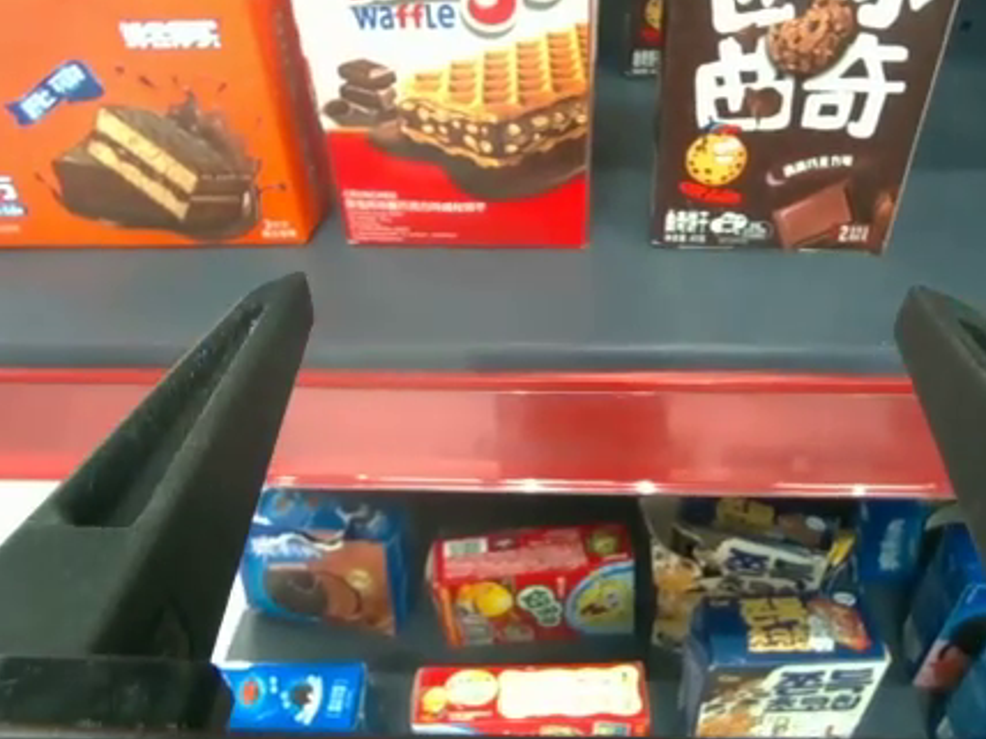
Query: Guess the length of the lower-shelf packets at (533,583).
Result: around 14.7 cm
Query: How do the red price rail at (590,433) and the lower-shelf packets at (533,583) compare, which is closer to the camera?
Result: the red price rail
